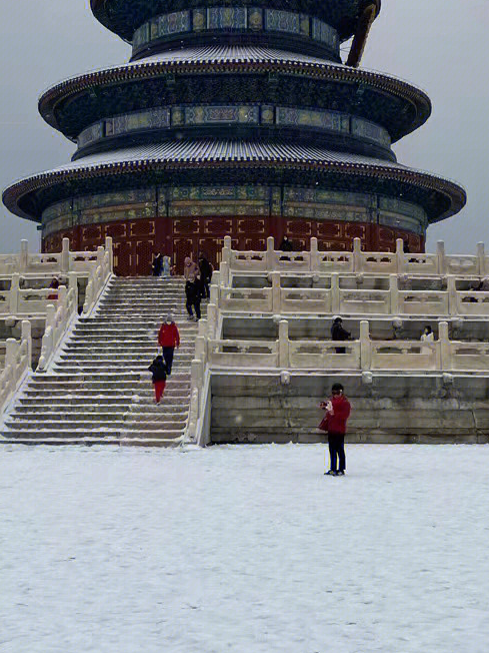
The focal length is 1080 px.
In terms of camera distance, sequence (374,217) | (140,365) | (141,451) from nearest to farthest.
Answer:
(141,451), (140,365), (374,217)

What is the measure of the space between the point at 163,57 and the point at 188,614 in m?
41.2

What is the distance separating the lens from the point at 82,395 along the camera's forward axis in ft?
70.0

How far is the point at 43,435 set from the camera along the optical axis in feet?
64.9

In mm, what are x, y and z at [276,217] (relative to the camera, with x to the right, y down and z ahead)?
(1287, -4381, 43416)

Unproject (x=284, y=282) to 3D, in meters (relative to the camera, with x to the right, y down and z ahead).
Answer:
(1.07, -1.18, 29.04)

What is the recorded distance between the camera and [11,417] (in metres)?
20.4

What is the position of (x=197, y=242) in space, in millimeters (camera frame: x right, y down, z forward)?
(-1877, -3355, 43149)

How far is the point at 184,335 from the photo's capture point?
2467cm

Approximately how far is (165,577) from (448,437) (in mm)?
12807

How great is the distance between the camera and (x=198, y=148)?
44079mm

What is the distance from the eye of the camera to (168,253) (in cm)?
4338

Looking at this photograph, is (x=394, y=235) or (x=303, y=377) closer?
(x=303, y=377)

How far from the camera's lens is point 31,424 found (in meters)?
20.1

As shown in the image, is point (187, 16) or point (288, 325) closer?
point (288, 325)

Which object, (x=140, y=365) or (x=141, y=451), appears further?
(x=140, y=365)

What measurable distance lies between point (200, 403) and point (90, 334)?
5841 millimetres

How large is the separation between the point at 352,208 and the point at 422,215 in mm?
5573

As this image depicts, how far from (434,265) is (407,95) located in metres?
18.8

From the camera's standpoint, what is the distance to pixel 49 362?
22.8 m

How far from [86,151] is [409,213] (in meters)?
14.9

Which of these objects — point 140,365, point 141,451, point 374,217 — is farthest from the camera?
point 374,217

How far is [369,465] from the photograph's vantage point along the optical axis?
17.2 m
